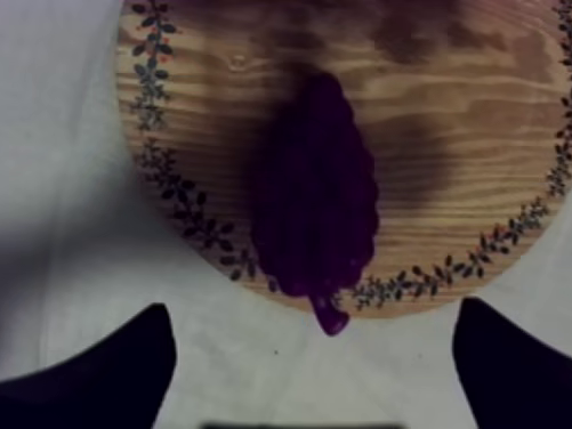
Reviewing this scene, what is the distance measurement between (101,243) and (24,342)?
0.102m

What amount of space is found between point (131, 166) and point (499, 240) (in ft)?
0.736

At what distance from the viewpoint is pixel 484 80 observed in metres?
0.236

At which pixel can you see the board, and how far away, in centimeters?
(474, 127), 24.3 centimeters

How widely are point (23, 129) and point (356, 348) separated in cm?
24.8

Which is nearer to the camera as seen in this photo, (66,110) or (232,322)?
(66,110)

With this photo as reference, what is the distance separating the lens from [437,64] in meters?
0.232

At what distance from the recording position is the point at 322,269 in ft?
0.688

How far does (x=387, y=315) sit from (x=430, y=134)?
11.2 centimetres

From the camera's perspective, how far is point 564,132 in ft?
0.796

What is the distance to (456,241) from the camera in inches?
10.09

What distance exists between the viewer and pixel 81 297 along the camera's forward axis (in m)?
0.252

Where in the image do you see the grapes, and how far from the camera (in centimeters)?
(315, 205), 20.3 centimeters

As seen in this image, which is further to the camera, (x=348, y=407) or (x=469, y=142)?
(x=348, y=407)

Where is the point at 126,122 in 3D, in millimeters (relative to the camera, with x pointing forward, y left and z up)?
(218, 84, 47)

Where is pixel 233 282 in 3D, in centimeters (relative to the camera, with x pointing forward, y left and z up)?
(25.8, 3.1, -4.0)

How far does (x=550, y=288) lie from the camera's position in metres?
0.286

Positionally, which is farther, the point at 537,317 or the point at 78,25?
the point at 537,317

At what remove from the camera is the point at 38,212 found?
234 millimetres
